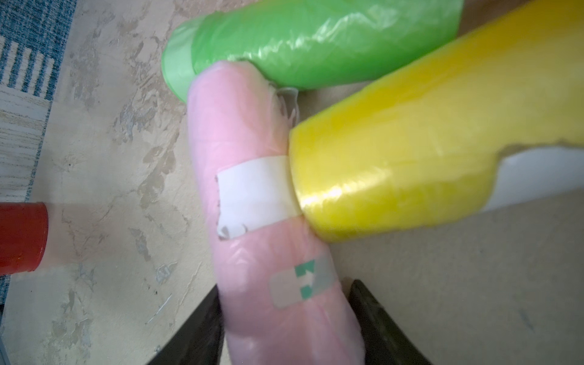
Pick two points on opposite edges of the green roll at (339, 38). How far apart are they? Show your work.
Physical span ~ 14.6 cm
Edges: (161, 57), (457, 27)
Apparent span = sqrt((457 - 161)**2 + (57 - 27)**2) = 298 px
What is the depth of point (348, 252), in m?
0.104
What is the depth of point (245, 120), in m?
0.091
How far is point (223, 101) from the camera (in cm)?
9.3
